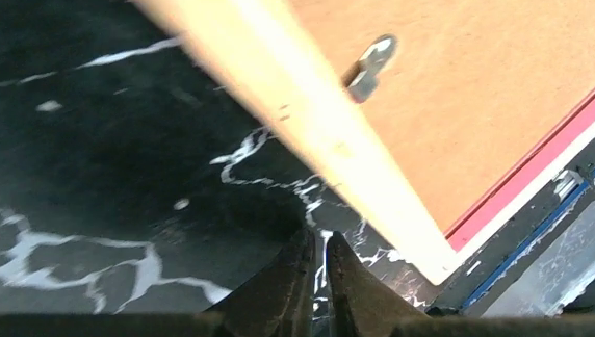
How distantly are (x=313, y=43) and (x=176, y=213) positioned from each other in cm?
5.4

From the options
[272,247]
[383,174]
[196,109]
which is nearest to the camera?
[196,109]

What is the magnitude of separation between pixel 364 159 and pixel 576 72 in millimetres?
108

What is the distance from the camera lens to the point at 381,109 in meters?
0.115

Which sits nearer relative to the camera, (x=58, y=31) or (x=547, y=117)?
(x=58, y=31)

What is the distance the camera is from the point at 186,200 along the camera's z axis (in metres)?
0.112

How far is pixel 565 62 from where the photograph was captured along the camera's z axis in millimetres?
153

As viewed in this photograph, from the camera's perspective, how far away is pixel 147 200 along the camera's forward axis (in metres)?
0.105

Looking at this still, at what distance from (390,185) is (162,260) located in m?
0.064

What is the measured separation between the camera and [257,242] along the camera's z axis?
13.8cm

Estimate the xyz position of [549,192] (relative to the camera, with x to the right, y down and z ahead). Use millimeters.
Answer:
(157, 15, 269)

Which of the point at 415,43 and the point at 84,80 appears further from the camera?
the point at 415,43

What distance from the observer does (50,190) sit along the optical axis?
0.091 metres

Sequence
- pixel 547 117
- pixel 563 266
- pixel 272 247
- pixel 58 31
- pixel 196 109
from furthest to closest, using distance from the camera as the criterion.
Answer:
1. pixel 563 266
2. pixel 547 117
3. pixel 272 247
4. pixel 196 109
5. pixel 58 31

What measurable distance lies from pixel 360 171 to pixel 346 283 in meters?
0.030

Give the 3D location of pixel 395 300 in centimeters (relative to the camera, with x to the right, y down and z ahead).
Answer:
(1.9, 2.6, 8.6)

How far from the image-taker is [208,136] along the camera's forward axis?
0.103 m

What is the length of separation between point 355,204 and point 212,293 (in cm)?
5.5

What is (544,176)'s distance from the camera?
0.186m

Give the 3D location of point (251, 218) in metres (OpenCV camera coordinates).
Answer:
(-0.013, 0.015, 0.130)

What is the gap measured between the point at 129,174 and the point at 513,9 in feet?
0.348

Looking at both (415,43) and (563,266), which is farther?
(563,266)

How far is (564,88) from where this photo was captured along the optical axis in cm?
16.5
